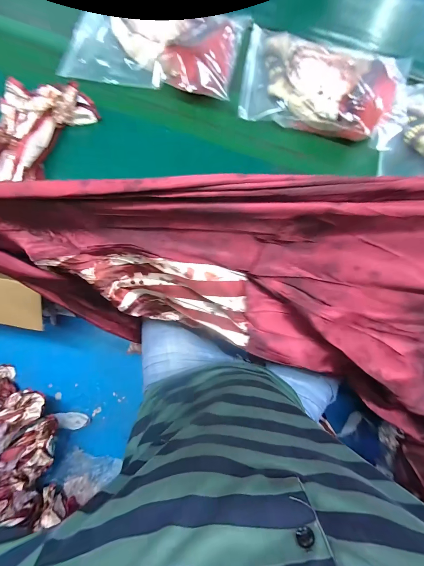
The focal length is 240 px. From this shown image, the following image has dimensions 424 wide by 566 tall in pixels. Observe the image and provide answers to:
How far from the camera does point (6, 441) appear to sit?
32.29 inches

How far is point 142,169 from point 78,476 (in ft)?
3.915

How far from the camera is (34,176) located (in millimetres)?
474

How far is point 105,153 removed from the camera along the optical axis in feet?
1.832

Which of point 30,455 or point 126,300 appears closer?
point 126,300

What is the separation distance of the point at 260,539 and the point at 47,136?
0.666 m

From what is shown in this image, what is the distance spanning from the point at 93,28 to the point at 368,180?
0.750 metres

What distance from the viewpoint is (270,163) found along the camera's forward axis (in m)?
0.571

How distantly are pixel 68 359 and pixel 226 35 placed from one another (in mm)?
1274

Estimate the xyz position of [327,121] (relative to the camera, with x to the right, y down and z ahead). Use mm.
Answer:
(251, -351, 532)

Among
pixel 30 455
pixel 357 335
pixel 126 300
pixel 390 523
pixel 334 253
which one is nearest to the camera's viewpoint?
pixel 390 523

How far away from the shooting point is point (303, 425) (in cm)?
32.5

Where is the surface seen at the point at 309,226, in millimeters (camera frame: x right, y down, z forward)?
(120, -69, 300)

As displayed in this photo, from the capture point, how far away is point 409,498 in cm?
24.3

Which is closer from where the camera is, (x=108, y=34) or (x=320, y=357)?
(x=320, y=357)

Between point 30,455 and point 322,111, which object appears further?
point 30,455

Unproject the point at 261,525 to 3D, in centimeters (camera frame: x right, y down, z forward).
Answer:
(3.4, 16.8, 17.0)

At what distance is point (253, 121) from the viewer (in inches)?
20.61

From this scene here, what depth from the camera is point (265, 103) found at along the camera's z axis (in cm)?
53.8

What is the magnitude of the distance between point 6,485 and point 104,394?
0.382 m

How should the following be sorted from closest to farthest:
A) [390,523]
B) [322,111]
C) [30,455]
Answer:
[390,523] < [322,111] < [30,455]

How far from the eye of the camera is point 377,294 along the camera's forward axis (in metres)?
0.335

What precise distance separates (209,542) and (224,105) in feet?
2.193
